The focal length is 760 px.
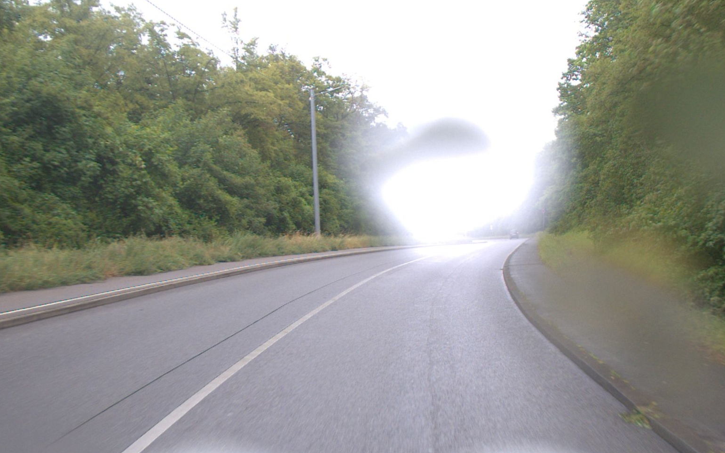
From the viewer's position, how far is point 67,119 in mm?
25792

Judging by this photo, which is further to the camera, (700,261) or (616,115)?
(616,115)

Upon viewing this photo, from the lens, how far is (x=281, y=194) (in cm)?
4601

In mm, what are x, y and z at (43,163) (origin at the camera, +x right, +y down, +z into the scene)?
(-10295, -1933, 24545)

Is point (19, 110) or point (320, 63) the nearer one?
point (19, 110)

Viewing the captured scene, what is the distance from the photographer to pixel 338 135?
258 ft

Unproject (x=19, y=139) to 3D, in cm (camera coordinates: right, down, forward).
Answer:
(-1021, -247, 2263)

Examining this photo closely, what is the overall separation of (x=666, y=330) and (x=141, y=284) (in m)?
11.8

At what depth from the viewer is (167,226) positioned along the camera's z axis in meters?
29.7

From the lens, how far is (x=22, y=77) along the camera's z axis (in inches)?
1007

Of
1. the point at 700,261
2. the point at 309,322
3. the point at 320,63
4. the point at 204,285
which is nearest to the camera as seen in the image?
the point at 309,322

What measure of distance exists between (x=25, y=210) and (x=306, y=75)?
5047 centimetres

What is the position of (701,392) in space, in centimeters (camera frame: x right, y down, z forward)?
(293, 137, 655)

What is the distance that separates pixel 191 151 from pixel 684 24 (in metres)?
28.7

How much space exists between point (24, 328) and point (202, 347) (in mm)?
2959

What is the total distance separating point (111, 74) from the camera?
152 feet

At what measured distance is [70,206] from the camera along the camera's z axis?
24.5 metres

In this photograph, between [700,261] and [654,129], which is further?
[654,129]

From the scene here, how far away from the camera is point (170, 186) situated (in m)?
27.4

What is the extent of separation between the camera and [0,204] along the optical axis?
20.1m

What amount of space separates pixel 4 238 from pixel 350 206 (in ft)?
147

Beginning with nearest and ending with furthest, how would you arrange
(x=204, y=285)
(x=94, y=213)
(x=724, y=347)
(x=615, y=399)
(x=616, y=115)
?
(x=615, y=399) < (x=724, y=347) < (x=204, y=285) < (x=94, y=213) < (x=616, y=115)

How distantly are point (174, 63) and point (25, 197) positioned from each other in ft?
96.8
